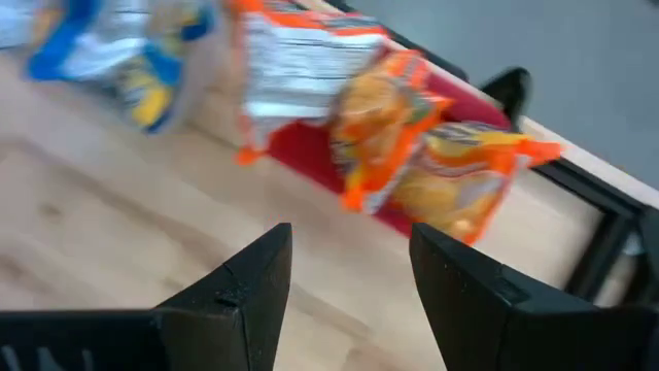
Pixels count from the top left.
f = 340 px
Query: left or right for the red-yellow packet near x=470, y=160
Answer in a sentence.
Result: Relative to my fingers, the red-yellow packet near x=470, y=160 is on my right.
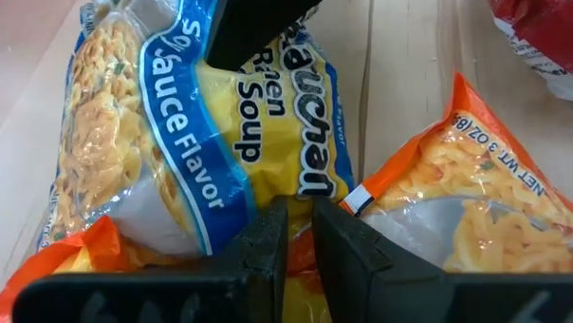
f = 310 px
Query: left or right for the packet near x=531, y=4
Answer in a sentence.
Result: Relative to my fingers, the packet near x=531, y=4 is on my right.
